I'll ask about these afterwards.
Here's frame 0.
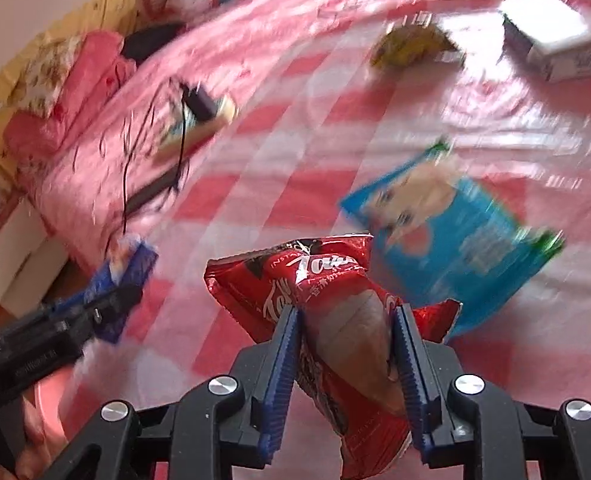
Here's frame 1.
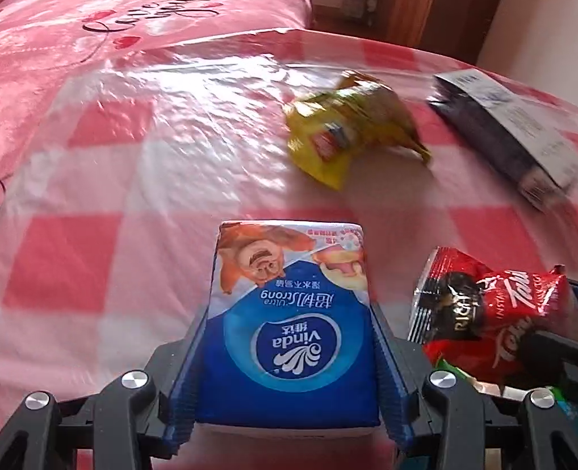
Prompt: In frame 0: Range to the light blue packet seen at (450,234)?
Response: About 151mm.

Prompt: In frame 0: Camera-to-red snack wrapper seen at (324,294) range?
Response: About 111mm.

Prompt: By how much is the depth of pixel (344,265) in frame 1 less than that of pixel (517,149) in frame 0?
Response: 81mm.

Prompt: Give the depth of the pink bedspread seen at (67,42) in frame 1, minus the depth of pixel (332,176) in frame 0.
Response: 246mm.

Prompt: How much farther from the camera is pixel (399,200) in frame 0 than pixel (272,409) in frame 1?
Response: 95mm.

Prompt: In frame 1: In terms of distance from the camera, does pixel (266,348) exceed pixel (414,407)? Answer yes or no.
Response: Yes.

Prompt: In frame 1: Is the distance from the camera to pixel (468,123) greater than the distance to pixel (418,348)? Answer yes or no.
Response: Yes.

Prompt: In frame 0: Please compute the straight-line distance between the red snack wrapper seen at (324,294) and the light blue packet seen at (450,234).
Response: About 73mm.

